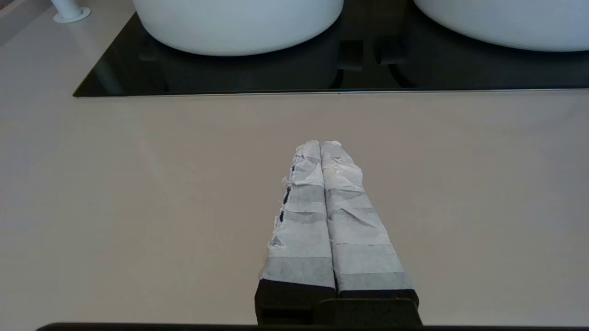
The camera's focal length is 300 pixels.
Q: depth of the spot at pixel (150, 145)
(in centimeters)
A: ~31.8 cm
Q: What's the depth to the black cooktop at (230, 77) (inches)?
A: ~15.2 in
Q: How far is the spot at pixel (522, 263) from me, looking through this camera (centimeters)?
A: ~22.8 cm
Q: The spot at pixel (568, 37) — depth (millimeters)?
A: ~368 mm
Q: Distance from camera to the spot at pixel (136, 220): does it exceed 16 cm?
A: yep
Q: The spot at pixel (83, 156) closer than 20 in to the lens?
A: yep
